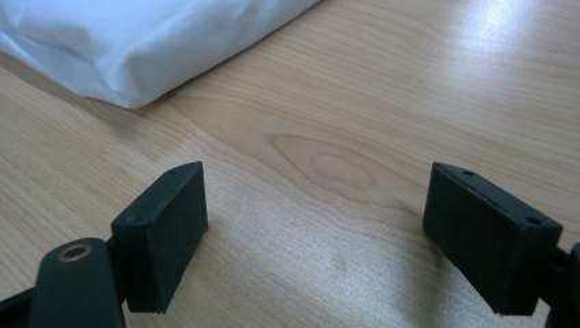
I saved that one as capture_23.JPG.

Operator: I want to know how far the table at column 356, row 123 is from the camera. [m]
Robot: about 0.132 m
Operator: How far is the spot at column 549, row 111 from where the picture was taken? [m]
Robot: about 0.136 m
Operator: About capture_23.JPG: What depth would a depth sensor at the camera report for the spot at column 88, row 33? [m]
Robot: about 0.110 m
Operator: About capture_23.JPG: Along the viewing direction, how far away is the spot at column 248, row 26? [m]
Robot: about 0.153 m
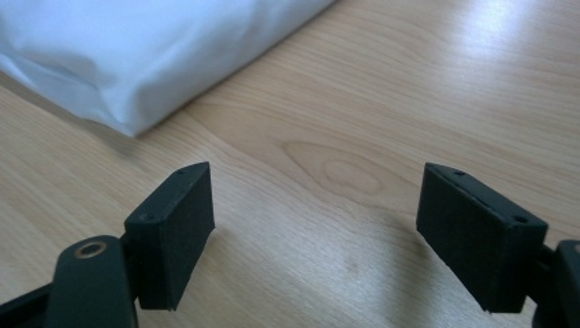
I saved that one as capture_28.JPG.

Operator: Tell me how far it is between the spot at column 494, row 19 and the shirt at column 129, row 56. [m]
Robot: about 0.221 m
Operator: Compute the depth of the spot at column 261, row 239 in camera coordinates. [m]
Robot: about 0.106 m
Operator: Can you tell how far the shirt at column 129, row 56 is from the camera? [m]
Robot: about 0.113 m
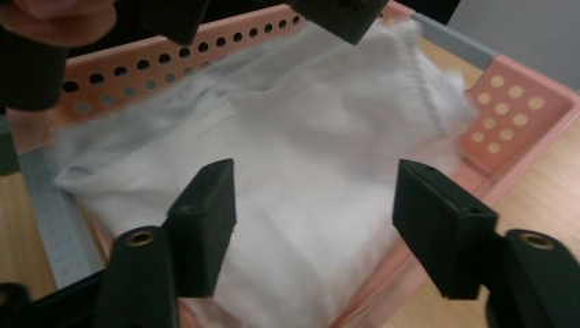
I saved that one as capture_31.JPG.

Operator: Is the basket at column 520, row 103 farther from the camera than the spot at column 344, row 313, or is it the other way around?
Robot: the basket at column 520, row 103
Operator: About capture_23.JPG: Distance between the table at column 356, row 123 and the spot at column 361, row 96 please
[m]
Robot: about 0.019 m
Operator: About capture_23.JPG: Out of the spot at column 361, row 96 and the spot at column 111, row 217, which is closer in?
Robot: the spot at column 111, row 217
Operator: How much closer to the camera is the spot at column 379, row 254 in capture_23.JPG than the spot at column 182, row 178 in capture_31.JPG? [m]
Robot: 0.105 m
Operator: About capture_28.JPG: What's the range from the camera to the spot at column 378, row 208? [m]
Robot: about 0.114 m
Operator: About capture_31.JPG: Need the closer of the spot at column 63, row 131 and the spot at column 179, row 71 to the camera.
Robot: the spot at column 63, row 131
